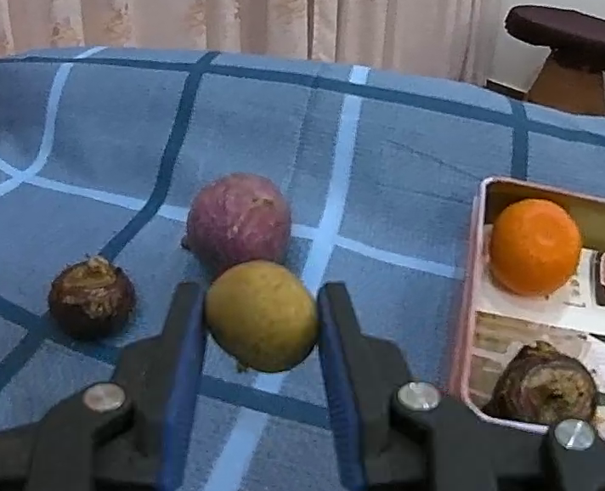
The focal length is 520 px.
How far would I have to move to get from the dark wrinkled fruit at (93, 296) to the larger purple fruit at (238, 222) in a straight line?
Around 7.1 cm
How far would I have to move to get from the biggest at (535, 247) to the blue checked cloth at (357, 148) in a straight line?
Around 12.2 cm
How far would I have to move to get from the point at (423, 109) to the point at (178, 437) in a straight line?
Around 26.6 cm
How far would I have to move to get from the point at (486, 358) to the point at (145, 457) in a straight line?
Around 17.9 cm
How far would I have to move to get from the point at (222, 256) to the point at (273, 460) in a straight line?
Around 9.5 cm
